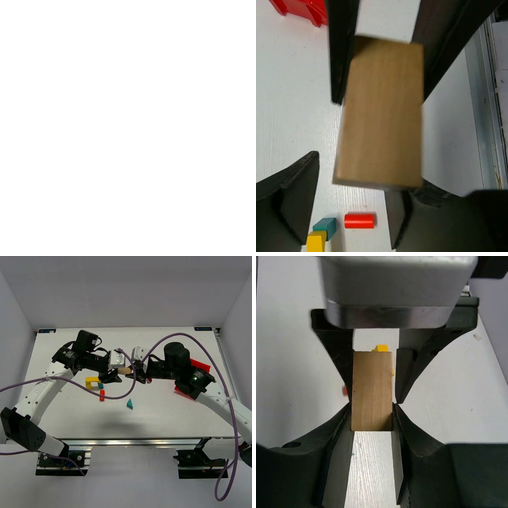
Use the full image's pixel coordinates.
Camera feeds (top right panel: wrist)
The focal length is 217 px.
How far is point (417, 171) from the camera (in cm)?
6.4
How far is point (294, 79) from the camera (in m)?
0.448
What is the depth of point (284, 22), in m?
0.471
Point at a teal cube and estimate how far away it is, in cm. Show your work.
Pixel: (325, 225)
Endpoints: (319, 220), (335, 232)
Size in pixels = √((335 - 319)² + (232 - 220)²) = 20 px
Actual size ≈ 3.4 cm
Depth = focal length × actual size / size in pixels = 217 × 3.4 / 20 = 36.9 cm
